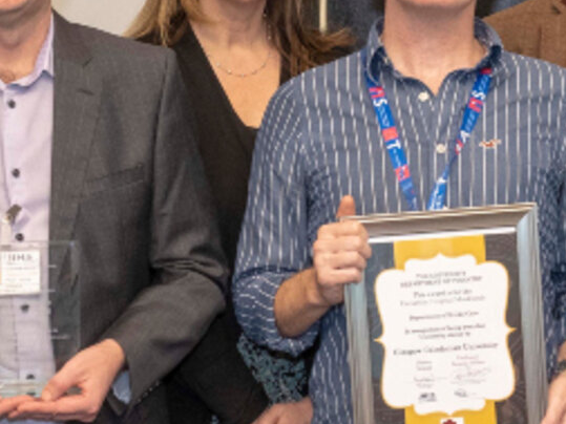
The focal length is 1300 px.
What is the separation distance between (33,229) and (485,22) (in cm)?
91

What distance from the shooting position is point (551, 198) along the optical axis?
2197mm

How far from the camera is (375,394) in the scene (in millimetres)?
2019

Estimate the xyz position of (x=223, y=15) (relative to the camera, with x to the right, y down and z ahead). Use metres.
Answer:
(-0.13, -0.41, 2.76)

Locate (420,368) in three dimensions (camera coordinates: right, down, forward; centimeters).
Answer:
(21, 24, 201)

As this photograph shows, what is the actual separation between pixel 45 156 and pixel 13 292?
0.30 meters

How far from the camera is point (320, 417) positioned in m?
2.20

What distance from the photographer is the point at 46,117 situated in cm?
226

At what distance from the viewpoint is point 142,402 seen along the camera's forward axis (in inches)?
90.9

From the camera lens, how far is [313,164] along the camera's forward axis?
85.7 inches

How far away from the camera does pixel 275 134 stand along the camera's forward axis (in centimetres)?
223

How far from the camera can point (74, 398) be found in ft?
6.74

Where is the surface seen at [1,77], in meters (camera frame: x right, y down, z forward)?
(-0.49, -0.24, 2.28)

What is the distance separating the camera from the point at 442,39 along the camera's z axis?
7.19 feet

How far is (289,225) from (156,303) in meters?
0.26

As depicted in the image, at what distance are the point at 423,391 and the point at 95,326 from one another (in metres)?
0.58

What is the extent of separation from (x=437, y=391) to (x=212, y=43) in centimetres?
105

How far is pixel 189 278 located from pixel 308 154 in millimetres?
312
